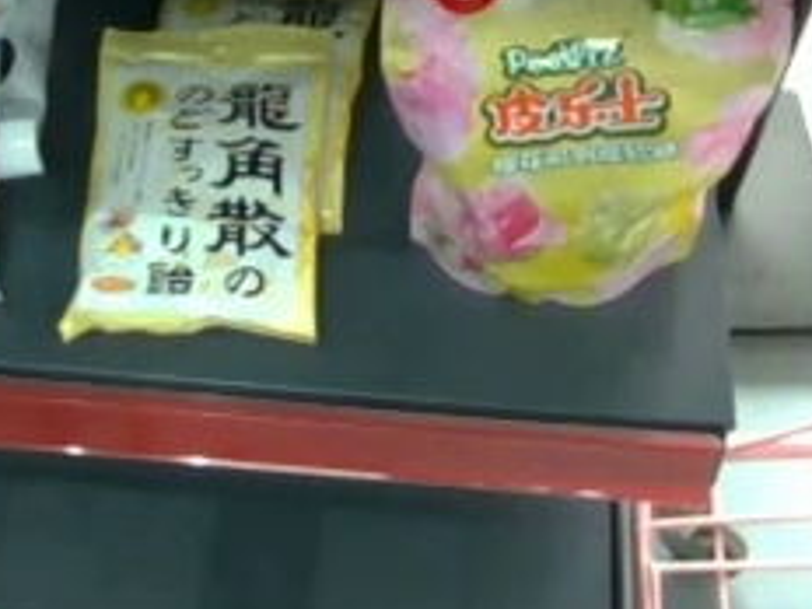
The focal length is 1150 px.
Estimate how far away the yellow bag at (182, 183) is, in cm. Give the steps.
Actual size ≈ 12.2 cm
Edge pixels: (91, 177), (315, 192)
Apparent size = sqrt((315 - 91)^2 + (192 - 177)^2) = 225 px
Depth = focal length * actual size / apparent size = 1150 * 12.2 / 225 = 62.4 cm
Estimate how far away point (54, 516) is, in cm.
95.6
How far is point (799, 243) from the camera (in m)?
1.148
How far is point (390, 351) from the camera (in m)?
0.599
